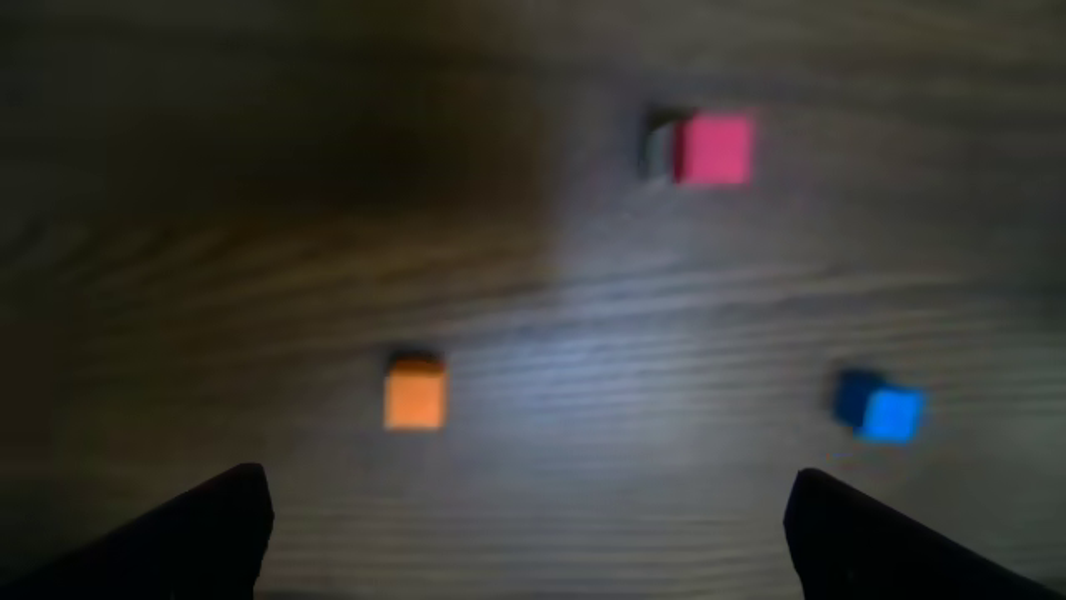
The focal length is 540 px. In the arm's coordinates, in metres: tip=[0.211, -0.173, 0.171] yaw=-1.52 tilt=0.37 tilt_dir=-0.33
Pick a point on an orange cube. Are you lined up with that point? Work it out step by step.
Orange cube: at (417, 384)
Going straight down, the gripper lands at: (493, 325)
Error right in the image ~ -0.037 m
Error up in the image ~ -0.025 m
Image right, in the arm's axes = (cos(yaw), sin(yaw)) = (cos(-1.52), sin(-1.52)) = (0.051, -0.999)
Image up, in the arm's axes = (-sin(yaw), cos(yaw)) = (0.999, 0.051)
Move = error right * image right + error up * image up = -0.037 * (0.051, -0.999) + (-0.025) * (0.999, 0.051) = (-0.027, 0.036) m
Goal = tip + move = (0.211, -0.173) + (-0.027, 0.036) = (0.184, -0.137) m
Length of the move = sqrt((-0.027)**2 + 0.036**2) = 0.045 m
Lined up (within 0.02 m)? 0.045 >= 0.02, so no
